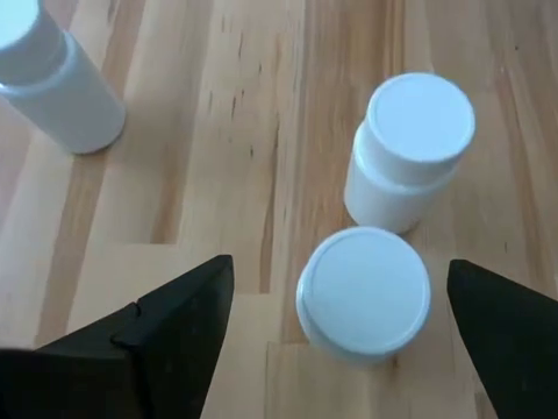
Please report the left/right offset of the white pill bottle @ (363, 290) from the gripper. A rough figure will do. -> right by 4 mm
